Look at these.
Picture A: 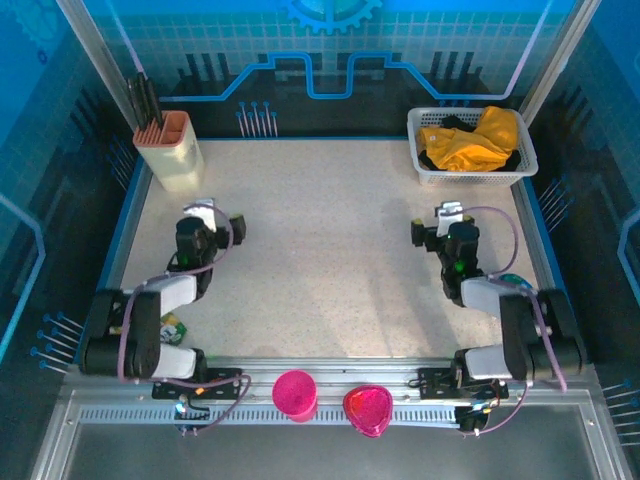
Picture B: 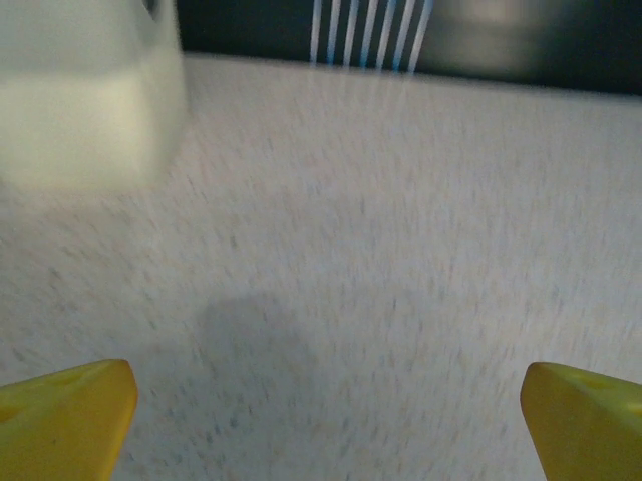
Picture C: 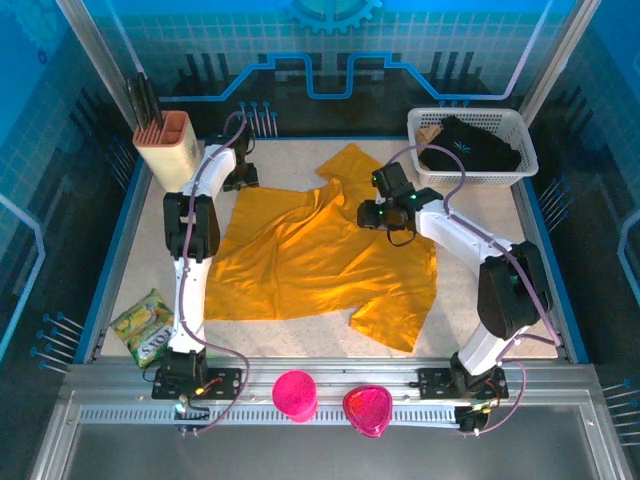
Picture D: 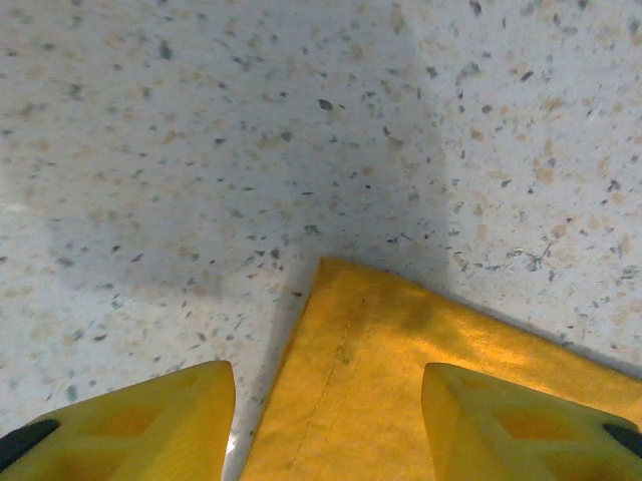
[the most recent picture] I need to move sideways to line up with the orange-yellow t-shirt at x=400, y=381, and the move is 22 millimetres to the right.
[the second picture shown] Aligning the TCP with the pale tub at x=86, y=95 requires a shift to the left.
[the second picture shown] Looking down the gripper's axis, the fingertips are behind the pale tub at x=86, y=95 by 155 millimetres.
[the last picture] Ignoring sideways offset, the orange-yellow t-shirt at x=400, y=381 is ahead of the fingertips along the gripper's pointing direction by 15 millimetres.
